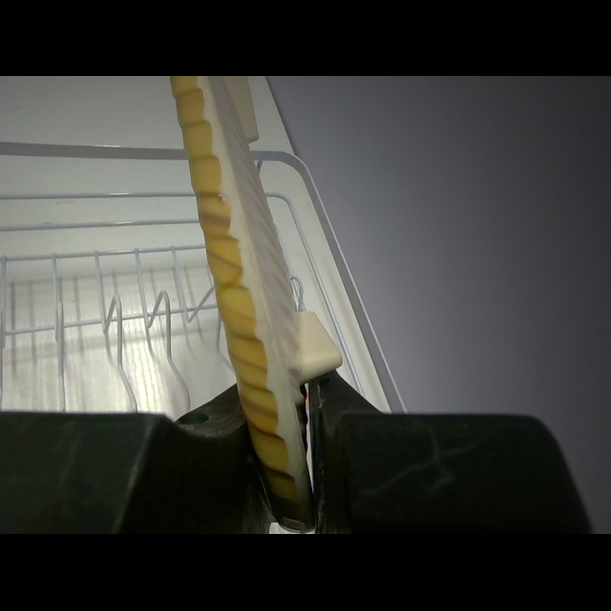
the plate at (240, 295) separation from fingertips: 7.9cm
